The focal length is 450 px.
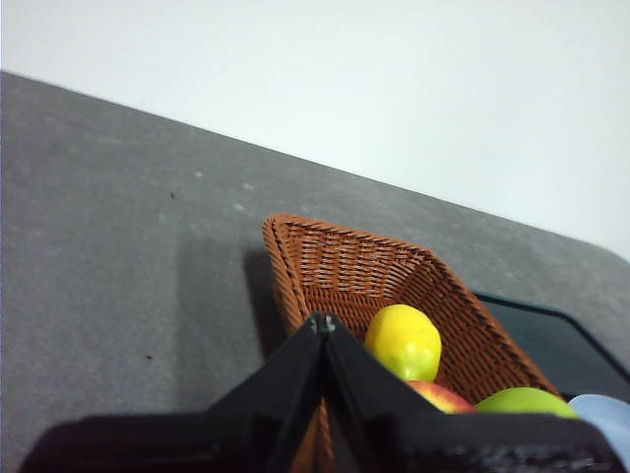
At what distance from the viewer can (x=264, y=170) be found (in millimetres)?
667

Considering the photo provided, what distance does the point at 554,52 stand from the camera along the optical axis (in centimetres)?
81.8

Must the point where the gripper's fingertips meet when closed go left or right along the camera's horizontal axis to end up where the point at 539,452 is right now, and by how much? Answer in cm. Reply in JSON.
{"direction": "right", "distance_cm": 2.5}

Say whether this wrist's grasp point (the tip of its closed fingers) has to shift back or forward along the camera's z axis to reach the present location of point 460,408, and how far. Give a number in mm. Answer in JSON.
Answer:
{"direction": "forward", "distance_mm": 105}

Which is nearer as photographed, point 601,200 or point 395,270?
point 395,270

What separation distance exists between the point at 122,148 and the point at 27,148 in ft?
0.353

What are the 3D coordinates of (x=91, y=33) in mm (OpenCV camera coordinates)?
(-319, -280, 619)

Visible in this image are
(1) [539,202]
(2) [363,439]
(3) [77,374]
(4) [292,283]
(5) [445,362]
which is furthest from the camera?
(1) [539,202]

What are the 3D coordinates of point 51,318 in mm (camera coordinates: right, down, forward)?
(-171, 52, 284)

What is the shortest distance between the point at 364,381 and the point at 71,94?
27.34 inches

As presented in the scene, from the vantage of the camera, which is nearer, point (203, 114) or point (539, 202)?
point (203, 114)

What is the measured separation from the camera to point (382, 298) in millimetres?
452

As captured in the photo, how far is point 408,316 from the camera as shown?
1.087 feet

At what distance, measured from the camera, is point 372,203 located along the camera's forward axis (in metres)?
0.732

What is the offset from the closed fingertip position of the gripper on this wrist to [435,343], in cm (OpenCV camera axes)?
(8.1, 4.9, 18.8)

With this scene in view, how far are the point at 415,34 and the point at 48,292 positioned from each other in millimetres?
669

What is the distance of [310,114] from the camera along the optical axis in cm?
76.8

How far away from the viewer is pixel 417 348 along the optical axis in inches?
12.04

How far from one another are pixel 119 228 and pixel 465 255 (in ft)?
1.609

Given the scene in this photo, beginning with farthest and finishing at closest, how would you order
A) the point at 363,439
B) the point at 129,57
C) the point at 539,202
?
the point at 539,202
the point at 129,57
the point at 363,439

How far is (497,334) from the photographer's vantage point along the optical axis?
0.366 metres

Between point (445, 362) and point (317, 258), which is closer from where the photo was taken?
point (445, 362)

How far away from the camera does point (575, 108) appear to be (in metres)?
0.891

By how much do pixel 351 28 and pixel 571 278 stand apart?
0.569 meters

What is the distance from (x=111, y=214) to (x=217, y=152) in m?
0.273

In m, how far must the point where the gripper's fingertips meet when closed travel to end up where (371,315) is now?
0.287

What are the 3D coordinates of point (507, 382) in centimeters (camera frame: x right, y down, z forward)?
(14.0, 11.0, 34.0)
